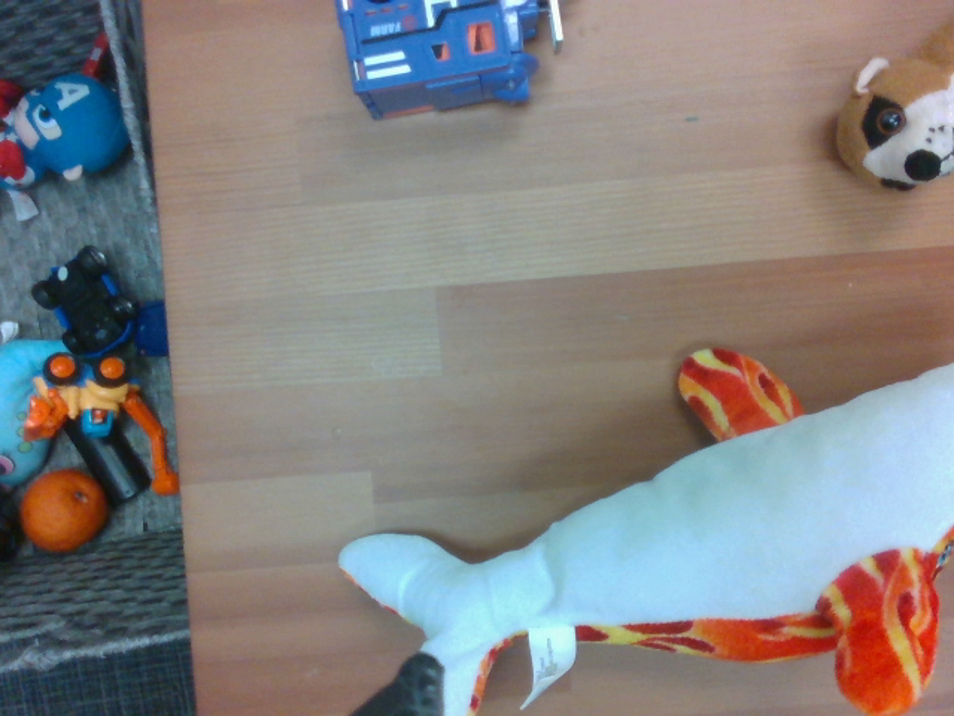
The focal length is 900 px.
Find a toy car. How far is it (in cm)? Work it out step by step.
Location: (97, 316)
Edge pixels: (61, 266), (115, 347)
Span in pixels = sqrt((115 - 61)**2 + (347 - 266)**2) = 97 px
Actual span ~ 8.8 cm
Depth = focal length * actual span / span in pixels = 900 * 8.8 / 97 = 81.6 cm
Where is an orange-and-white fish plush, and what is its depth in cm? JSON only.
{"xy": [793, 540], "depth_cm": 31.6}
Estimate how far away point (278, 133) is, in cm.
44.0
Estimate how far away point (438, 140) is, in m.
0.436
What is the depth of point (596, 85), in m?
0.434
